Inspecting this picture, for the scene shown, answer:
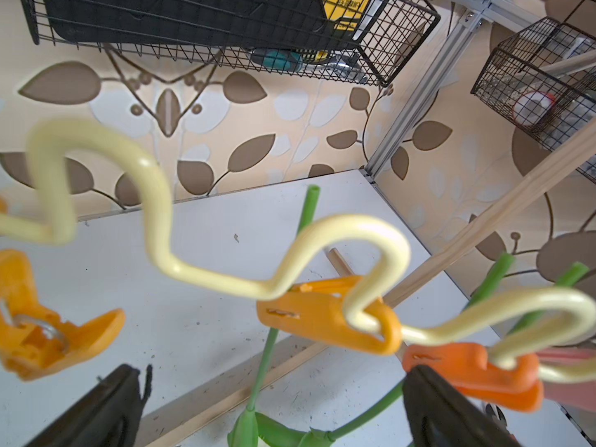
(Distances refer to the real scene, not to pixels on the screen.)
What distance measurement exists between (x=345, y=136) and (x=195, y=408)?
1.992 ft

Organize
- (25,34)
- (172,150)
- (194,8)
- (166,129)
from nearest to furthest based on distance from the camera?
(194,8)
(25,34)
(166,129)
(172,150)

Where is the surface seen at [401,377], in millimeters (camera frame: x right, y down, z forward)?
(170, 241, 480)

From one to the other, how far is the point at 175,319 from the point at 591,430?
2.636 ft

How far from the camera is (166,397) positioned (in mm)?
340

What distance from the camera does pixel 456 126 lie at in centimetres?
69.2

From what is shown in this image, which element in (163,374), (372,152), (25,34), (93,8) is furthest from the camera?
(372,152)

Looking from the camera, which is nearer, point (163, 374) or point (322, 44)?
point (322, 44)

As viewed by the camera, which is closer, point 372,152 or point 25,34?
point 25,34

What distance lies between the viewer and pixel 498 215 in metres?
0.336

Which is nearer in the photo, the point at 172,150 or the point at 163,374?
the point at 163,374

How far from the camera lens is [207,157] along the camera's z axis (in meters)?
0.511

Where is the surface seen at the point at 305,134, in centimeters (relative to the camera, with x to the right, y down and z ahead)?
(1.5, -18.4, 61.6)

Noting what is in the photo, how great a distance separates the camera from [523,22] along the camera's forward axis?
1.799ft

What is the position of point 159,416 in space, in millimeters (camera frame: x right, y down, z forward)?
(-172, 223, 327)

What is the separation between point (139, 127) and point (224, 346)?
335mm

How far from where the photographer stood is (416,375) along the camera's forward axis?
92mm

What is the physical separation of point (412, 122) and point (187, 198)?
0.604 m

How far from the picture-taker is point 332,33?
0.261m

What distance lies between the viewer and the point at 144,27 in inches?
7.18

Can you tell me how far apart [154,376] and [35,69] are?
14.75 inches

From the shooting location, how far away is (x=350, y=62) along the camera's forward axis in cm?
31.5
